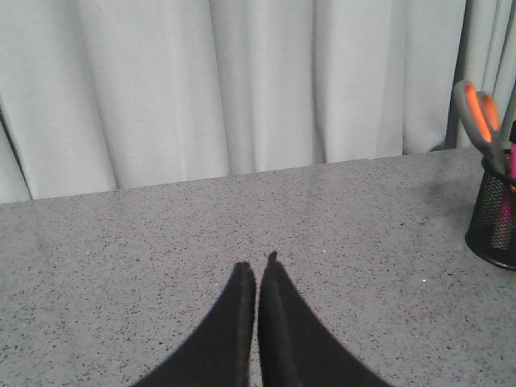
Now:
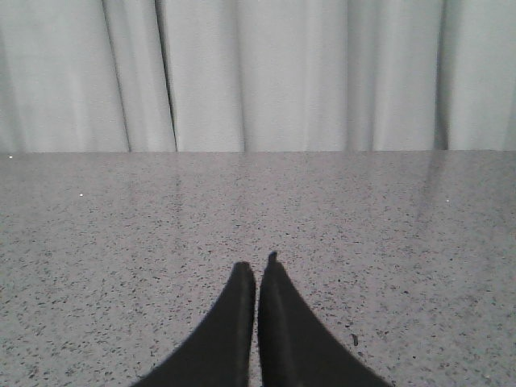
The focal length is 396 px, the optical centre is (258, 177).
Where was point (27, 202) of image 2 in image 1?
out of view
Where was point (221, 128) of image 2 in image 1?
[81, 169]
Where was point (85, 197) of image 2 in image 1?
out of view
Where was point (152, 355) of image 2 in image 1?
out of view
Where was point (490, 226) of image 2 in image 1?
[363, 287]
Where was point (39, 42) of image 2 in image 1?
out of view
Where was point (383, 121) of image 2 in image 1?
[262, 142]
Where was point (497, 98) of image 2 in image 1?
[368, 111]
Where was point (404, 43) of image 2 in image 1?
[275, 64]
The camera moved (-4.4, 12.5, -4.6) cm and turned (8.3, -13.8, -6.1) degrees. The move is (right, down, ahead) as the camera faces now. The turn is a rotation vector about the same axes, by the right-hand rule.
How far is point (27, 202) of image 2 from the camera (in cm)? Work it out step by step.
Same point in image 1: out of view, so can't triangulate
Depth ≈ 44.5 cm
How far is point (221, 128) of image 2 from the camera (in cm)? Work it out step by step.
Same point in image 1: (81, 169)
Lens distortion: small
Without the rotation = (81, 169) rotated by (-8.3, 13.8, 6.1) degrees = (184, 213)
Disparity in y = 213 - 128 = 85 px
Pixels from centre = 213 - 177 = 36 px
Depth = (focal length · move down - pixels from centre · move ahead) / disparity = (396 · 12.5 - 36 · (-4.6)) / 85 = (4950 - (-165.6)) / 85 = 5115.6 / 85 = 60.2 cm
